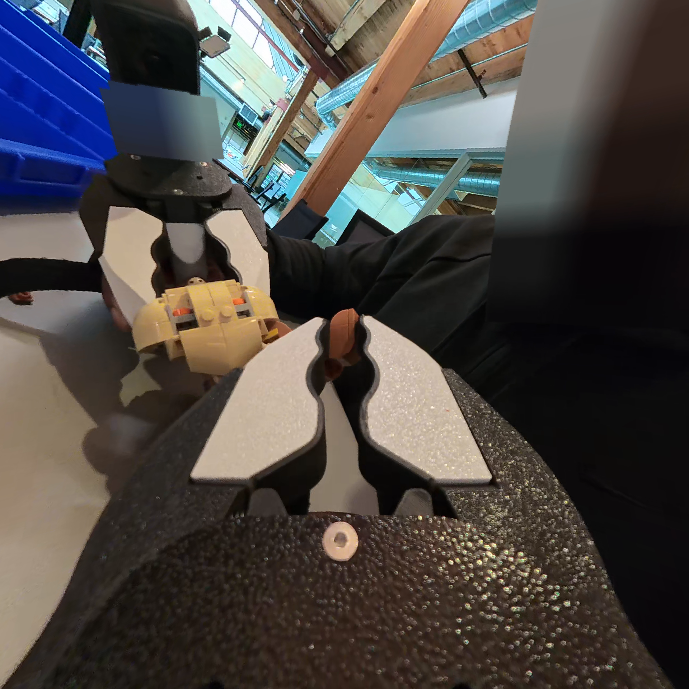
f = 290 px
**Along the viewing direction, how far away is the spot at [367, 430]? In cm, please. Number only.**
7.3

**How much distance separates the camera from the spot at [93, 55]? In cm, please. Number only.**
376.5

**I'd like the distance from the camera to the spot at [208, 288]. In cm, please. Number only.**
13.1

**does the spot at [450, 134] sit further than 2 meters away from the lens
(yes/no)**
Yes.

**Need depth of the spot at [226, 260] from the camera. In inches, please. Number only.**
7.1

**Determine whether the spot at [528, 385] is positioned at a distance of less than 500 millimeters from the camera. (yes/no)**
Yes.

